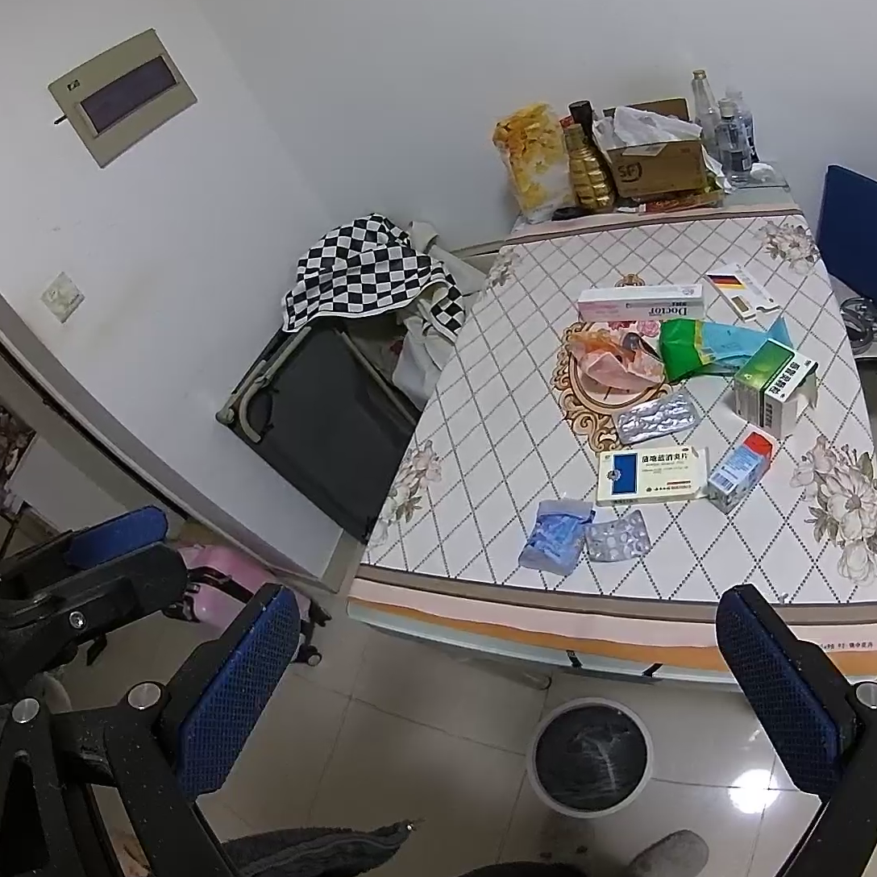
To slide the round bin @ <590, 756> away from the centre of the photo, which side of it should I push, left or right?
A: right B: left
B
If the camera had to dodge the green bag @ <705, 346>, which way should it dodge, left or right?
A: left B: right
A
